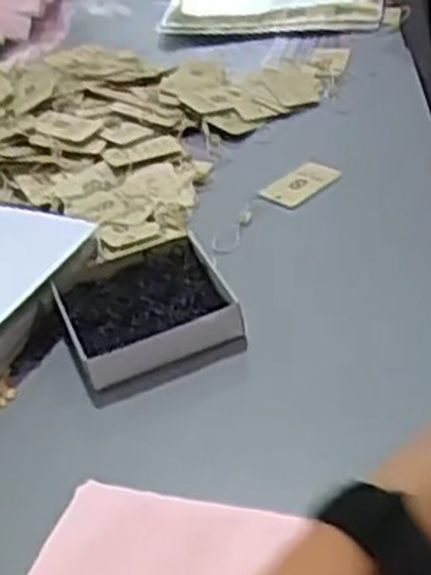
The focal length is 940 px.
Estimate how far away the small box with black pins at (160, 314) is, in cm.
63.1
